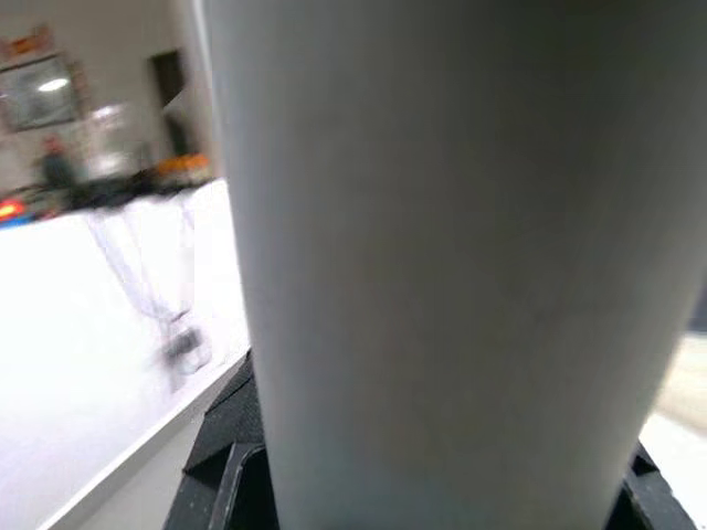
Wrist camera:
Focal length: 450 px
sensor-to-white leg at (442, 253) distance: 5 centimetres
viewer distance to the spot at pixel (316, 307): 5 centimetres
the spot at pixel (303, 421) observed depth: 6 centimetres
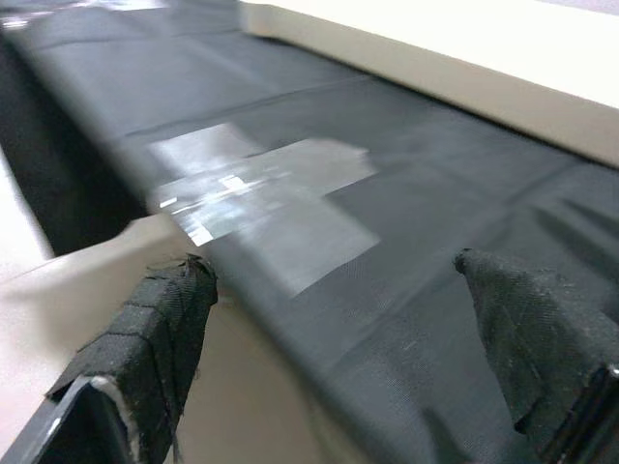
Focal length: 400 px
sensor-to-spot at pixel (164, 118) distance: 28 centimetres
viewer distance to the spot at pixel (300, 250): 19 centimetres
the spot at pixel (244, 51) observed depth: 40 centimetres
